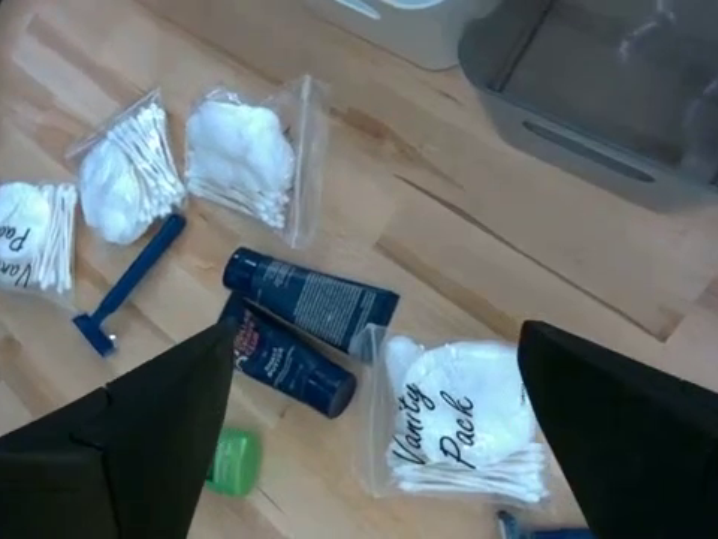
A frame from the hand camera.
distance from camera to the surface at (590, 358) ... 0.086 m
distance from camera to the surface at (299, 388) ... 0.277 m
distance from camera to the surface at (407, 439) ... 0.259 m
distance from camera to the surface at (356, 455) ... 0.287 m
distance from camera to the surface at (518, 294) ... 0.271 m
